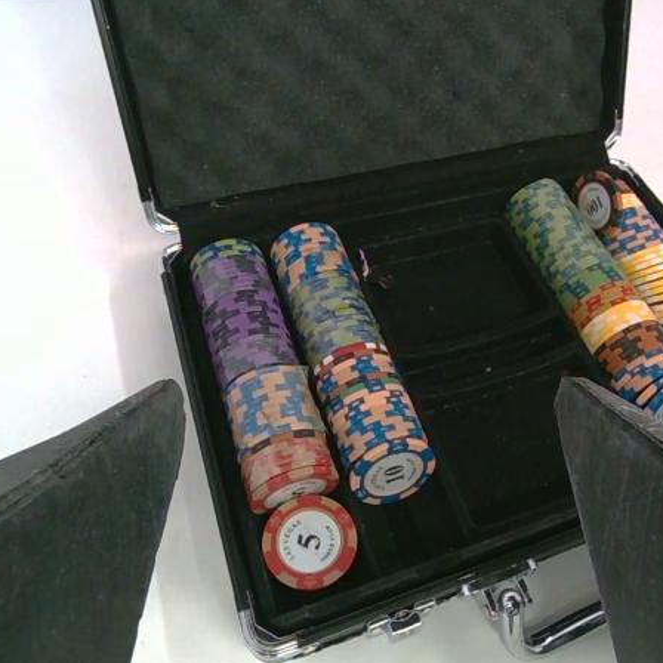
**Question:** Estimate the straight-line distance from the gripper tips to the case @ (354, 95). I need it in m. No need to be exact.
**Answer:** 0.25 m

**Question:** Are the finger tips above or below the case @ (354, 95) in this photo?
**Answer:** below

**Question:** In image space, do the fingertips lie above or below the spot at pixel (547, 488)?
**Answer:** above

